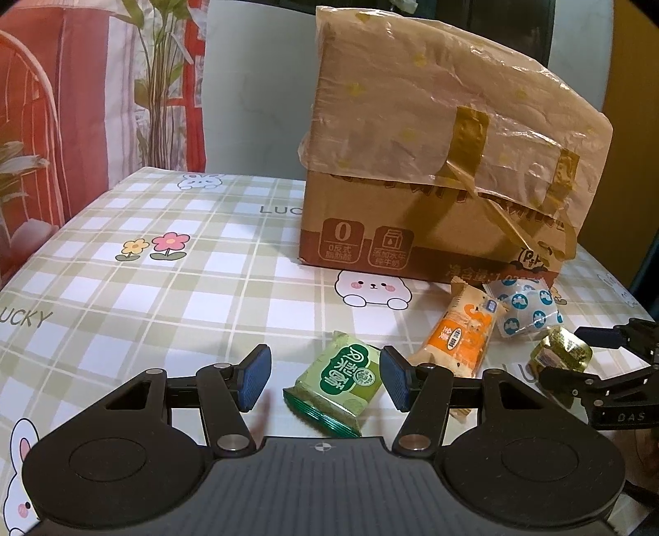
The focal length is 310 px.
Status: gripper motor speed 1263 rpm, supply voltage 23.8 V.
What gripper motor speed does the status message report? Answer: The reported gripper motor speed is 1263 rpm.
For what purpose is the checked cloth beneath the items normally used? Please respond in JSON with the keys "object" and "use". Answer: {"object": "tablecloth", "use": "covering and protecting the surface of a table"}
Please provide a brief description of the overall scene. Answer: Several small wrapped packets rest on a table covered with a checked cloth decorated with cartoon animals and flowers. A cardboard box with tape and plastic film stands behind them. Black gripper parts with blue tips extend into the foreground, and another dark gripper is visible at the right edge.
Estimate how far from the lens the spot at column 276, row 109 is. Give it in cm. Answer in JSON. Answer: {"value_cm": 117.6}
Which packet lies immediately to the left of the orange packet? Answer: The green packet lies immediately to the left of the orange packet.
